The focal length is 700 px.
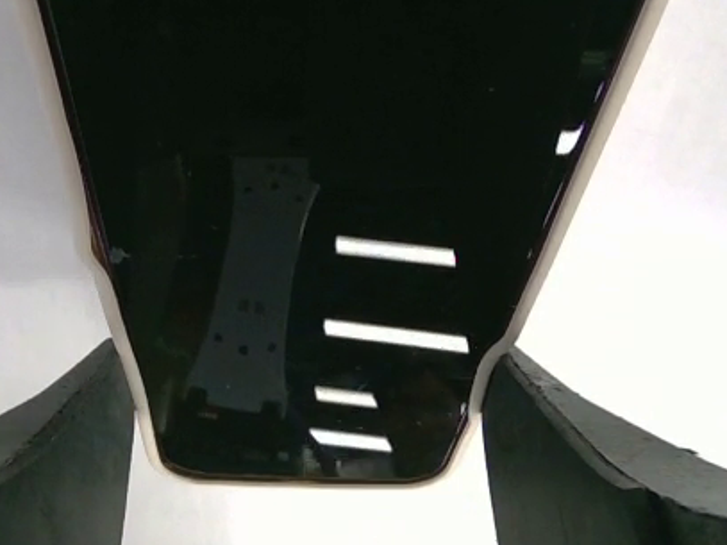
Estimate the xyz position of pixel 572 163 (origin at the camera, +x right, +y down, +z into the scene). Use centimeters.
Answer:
(2.8, -1.4, 9.5)

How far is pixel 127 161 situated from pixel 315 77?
2.8 cm

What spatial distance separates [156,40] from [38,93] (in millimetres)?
73

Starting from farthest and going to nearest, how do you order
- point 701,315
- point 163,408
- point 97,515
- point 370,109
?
point 701,315 > point 163,408 > point 97,515 > point 370,109

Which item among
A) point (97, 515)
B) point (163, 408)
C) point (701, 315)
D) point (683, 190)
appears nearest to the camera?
point (97, 515)

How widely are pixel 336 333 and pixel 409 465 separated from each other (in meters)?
0.052

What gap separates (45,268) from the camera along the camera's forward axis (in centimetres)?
16.7

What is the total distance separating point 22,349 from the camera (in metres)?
0.185

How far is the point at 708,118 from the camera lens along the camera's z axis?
16.3 cm

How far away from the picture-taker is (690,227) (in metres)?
0.186

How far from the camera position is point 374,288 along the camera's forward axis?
0.111 metres

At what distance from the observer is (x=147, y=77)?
82mm

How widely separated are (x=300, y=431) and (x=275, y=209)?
64mm

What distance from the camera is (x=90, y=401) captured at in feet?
0.348

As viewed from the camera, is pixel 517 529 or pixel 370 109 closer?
pixel 370 109

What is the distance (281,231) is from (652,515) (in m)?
0.060

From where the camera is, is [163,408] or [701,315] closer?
[163,408]

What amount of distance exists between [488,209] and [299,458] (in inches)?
3.15

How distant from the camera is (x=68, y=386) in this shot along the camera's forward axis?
11.1 centimetres

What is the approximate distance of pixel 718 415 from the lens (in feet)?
0.823

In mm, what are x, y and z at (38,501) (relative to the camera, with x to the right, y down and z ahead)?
(-41, 29, 85)

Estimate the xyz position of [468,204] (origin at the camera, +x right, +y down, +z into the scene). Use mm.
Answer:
(14, -9, 98)

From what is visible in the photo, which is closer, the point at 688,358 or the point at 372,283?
the point at 372,283
